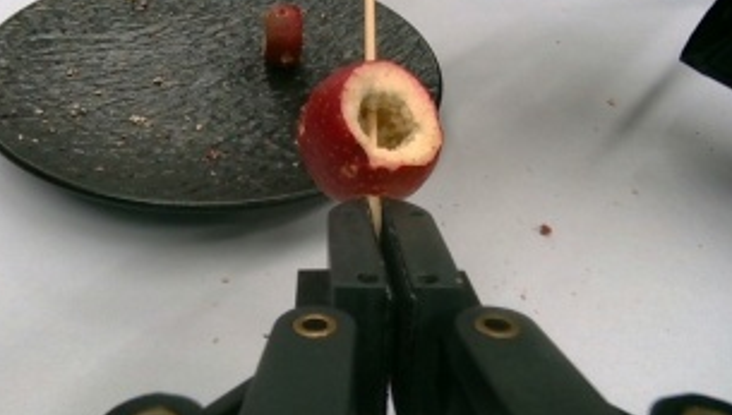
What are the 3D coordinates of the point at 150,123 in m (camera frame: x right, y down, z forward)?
(-0.091, -0.036, 0.214)

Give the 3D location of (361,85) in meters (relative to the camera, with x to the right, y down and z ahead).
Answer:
(-0.001, -0.029, 0.123)

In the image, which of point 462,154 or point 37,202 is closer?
point 37,202

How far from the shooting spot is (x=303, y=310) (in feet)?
0.246

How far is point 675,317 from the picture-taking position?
0.635ft

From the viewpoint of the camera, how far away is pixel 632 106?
29.8 centimetres

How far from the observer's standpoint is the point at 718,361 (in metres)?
0.182

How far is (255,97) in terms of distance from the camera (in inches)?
9.44

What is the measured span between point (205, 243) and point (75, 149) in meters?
0.061

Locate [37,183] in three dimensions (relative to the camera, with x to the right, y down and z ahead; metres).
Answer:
(-0.130, -0.010, 0.195)

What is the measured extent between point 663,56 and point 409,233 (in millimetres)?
327

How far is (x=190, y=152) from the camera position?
203 millimetres

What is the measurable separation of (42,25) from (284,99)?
12.4 centimetres

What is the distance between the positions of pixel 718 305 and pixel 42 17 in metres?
0.318

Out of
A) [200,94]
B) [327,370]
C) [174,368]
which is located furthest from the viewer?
[200,94]

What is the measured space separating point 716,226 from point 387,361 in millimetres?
209

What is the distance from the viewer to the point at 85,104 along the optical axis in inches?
8.40

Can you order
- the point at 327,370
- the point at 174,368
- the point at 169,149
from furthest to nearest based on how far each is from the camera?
the point at 169,149 > the point at 174,368 > the point at 327,370

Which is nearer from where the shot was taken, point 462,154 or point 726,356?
point 726,356

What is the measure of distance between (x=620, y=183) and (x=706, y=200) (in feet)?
0.124

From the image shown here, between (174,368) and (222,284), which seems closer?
(174,368)

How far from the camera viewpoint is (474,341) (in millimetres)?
69

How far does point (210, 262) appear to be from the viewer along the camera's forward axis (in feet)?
0.593
